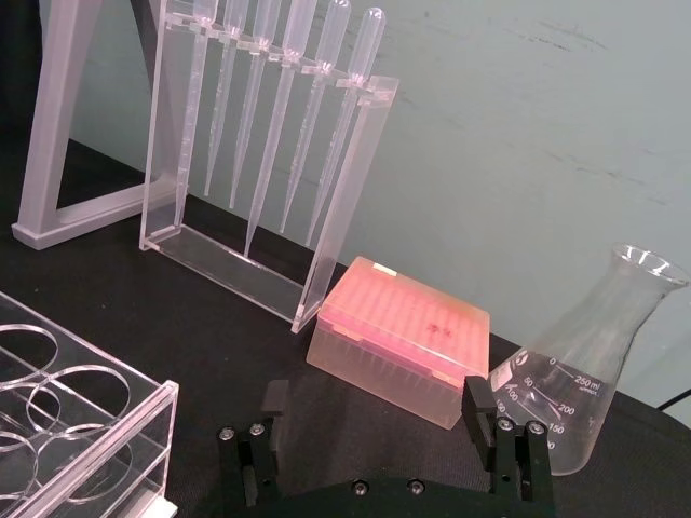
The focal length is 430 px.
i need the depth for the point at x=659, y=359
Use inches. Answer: About 26.2 in.
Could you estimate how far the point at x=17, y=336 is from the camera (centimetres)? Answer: About 25.1 cm.
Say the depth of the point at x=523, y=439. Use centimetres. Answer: About 13.4 cm.
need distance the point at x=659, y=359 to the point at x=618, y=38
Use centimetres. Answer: About 48.4 cm.
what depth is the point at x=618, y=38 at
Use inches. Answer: About 20.2 in.
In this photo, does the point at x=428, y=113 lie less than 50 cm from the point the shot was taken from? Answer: No.
